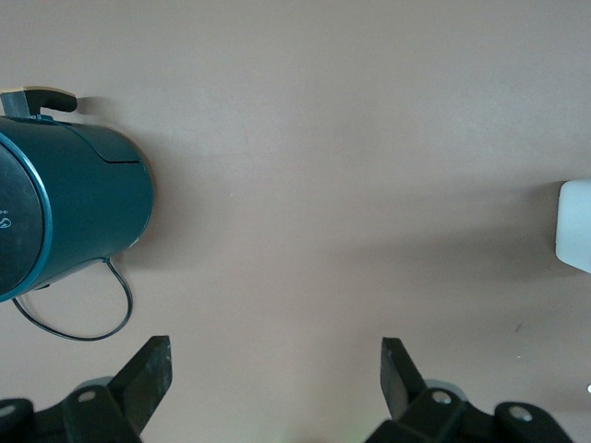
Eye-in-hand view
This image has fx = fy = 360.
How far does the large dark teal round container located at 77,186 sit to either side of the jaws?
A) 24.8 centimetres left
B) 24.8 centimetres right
A

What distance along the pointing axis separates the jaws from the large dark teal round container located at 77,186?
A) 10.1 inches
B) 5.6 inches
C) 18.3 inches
A

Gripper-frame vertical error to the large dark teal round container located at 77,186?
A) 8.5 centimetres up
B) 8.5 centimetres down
A

